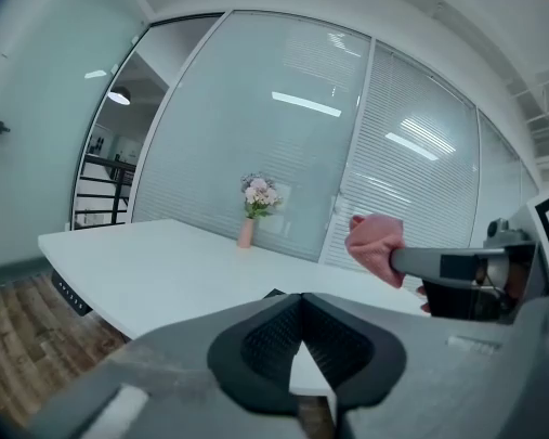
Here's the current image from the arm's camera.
Query: What's the camera's distance to the point at (330, 136), in cm? No need to be exact. Answer in a sentence.
Result: The distance between the camera and the point at (330, 136) comes out to 71 centimeters.
Query: Do you have the cloth in sight? True or false?
Result: True
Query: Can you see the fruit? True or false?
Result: False
Query: Depth to the point at (167, 99), please. (in cm) No need to be exact. Tell me briefly.
Result: The camera depth at the point at (167, 99) is 75 centimeters.
